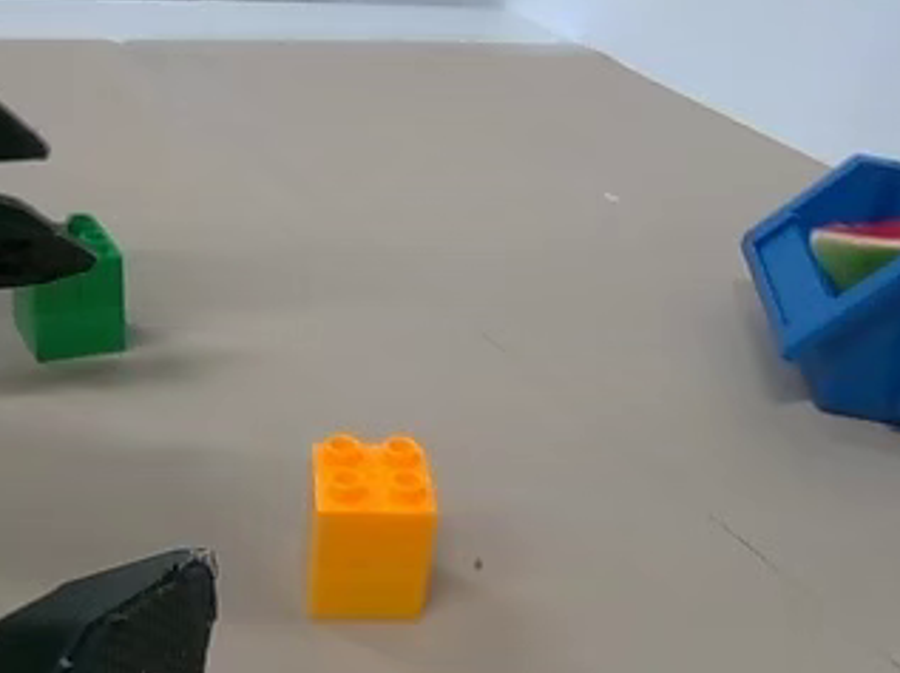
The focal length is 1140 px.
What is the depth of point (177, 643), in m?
0.091
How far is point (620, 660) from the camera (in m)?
0.307
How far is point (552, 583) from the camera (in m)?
0.329
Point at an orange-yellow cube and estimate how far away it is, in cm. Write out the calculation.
Position in the image: (373, 523)
Edge pixels: (371, 441), (371, 620)
Apparent size = 620 - 441 = 179 px
Real size ≈ 4.7 cm
Distance from the camera = focal length × real size / apparent size = 1140 × 4.7 / 179 = 29.9 cm
